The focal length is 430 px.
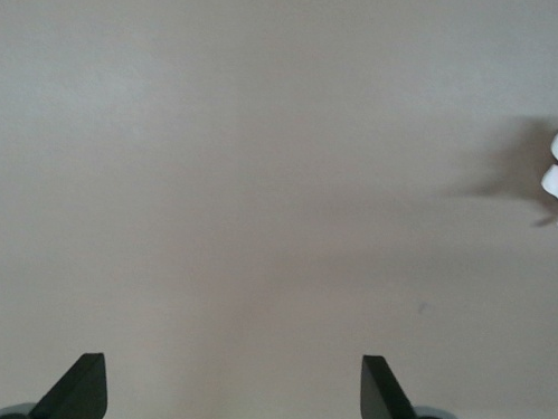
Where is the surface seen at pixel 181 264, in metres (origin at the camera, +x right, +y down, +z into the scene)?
(-0.144, 0.081, 0.635)

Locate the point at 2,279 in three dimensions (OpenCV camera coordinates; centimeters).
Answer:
(-41.2, 10.5, 62.4)

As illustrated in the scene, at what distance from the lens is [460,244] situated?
2.144 ft

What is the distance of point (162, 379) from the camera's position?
0.665 metres

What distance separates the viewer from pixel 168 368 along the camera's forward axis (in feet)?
2.174

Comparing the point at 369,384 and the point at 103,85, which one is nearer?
the point at 369,384

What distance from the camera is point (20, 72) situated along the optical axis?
577mm

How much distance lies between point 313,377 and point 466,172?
0.386m

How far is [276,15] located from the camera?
1.918 feet

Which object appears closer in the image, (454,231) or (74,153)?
(74,153)

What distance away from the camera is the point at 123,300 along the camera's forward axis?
0.640 m

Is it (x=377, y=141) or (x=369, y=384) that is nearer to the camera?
(x=369, y=384)

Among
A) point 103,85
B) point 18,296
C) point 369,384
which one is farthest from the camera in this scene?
point 18,296

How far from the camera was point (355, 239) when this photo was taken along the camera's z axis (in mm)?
644

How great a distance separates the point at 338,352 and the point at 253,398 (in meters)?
0.154

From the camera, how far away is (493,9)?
60.0cm

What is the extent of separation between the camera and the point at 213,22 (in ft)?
1.908

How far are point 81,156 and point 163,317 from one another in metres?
0.265

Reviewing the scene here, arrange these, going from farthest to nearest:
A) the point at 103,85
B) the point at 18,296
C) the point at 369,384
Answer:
the point at 18,296 > the point at 103,85 > the point at 369,384

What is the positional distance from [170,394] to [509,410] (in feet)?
1.791

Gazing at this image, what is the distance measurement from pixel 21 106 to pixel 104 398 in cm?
56.4

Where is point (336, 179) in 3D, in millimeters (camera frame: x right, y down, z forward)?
(81, -43, 627)

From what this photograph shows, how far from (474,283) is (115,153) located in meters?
0.564
